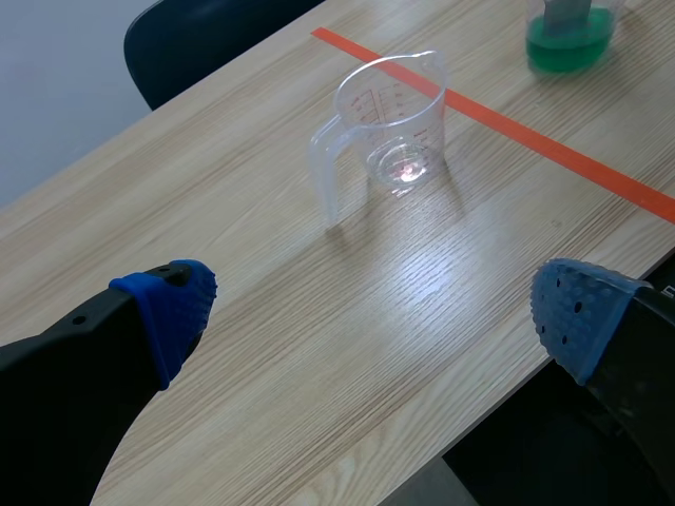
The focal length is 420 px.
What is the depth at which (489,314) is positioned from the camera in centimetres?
29.5

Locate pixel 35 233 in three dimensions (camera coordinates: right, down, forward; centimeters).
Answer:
(-38.3, -3.5, 51.3)

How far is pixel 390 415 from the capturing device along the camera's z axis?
276mm

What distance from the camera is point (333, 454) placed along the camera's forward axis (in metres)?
0.273

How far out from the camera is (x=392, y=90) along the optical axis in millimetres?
372

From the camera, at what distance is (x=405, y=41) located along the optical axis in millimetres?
519

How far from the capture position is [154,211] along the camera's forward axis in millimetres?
471

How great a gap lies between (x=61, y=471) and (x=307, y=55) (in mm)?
594

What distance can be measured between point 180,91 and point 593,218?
2.054 ft

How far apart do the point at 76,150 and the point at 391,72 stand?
2.420ft

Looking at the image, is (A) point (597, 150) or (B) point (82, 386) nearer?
(B) point (82, 386)

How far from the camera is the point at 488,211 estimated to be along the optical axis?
34.3 cm

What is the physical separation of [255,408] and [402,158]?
231mm

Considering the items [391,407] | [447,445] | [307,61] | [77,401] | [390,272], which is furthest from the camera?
[307,61]

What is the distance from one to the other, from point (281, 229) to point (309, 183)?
6.0 centimetres

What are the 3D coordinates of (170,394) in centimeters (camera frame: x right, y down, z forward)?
(-13.7, 10.8, 33.2)

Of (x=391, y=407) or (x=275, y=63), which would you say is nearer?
(x=391, y=407)

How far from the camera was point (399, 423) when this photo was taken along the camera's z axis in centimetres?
27.2

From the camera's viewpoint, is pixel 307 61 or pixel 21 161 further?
pixel 21 161

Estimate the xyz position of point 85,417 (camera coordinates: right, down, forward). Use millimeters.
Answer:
(-46, 28, 74)

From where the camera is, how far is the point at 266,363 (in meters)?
0.324

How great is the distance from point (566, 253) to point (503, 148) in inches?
4.86

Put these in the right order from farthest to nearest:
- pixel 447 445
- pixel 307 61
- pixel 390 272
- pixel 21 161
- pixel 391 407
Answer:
pixel 21 161 → pixel 307 61 → pixel 390 272 → pixel 391 407 → pixel 447 445
